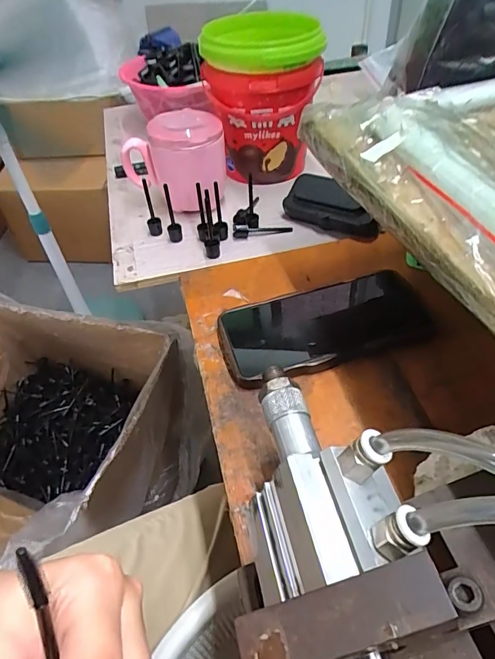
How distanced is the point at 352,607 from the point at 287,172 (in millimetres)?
476

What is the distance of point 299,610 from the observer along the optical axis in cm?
14.6

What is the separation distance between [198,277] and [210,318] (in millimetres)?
61

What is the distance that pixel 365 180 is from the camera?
259 mm

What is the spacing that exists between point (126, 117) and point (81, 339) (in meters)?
0.409

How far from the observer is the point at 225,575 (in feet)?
1.318

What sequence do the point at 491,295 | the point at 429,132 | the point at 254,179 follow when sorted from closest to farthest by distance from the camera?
the point at 491,295 → the point at 429,132 → the point at 254,179

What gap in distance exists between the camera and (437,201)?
218mm

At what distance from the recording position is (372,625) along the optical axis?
0.445 ft

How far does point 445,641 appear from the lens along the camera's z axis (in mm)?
181

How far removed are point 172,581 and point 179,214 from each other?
377 millimetres

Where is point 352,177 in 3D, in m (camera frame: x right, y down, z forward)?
(0.065, -0.095, 0.270)

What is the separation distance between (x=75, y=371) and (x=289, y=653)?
919mm

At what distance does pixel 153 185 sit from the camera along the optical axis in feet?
1.678

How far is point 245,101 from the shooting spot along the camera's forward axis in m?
0.453

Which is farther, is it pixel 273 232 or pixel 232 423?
pixel 273 232

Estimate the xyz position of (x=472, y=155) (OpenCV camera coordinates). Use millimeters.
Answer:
(123, -95, 238)

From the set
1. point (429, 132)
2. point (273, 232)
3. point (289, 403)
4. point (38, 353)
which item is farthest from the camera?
point (38, 353)

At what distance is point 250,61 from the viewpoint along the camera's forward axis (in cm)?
42.1

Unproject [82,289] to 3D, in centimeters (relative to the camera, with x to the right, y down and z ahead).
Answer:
(-50.4, -12.2, 132.6)

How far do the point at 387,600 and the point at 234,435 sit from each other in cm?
17.1

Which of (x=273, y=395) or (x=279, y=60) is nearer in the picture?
(x=273, y=395)
